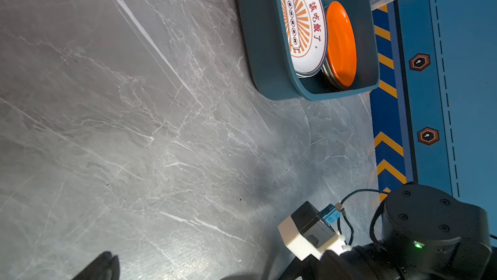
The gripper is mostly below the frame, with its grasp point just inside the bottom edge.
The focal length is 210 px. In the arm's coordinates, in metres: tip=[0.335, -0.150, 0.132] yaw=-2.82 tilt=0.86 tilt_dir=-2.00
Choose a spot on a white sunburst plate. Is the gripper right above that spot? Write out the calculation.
White sunburst plate: at (300, 0)
Where the gripper would land: (131, 218)
Offset right in the image ~ 0.240 m
Offset up in the image ~ 0.294 m
Image right, in the arm's axes = (cos(yaw), sin(yaw)) = (cos(-2.82), sin(-2.82)) = (-0.949, -0.316)
Image up, in the arm's axes = (-sin(yaw), cos(yaw)) = (0.316, -0.949)
Move = offset right * image right + offset up * image up = 0.240 * (-0.949, -0.316) + 0.294 * (0.316, -0.949) = (-0.135, -0.355) m
New position = tip + move = (0.335, -0.150) + (-0.135, -0.355) = (0.200, -0.505) m
Distance to move = sqrt((-0.135)**2 + (-0.355)**2) = 0.380 m
Lined up (within 0.02 m)? 0.380 >= 0.02, so no
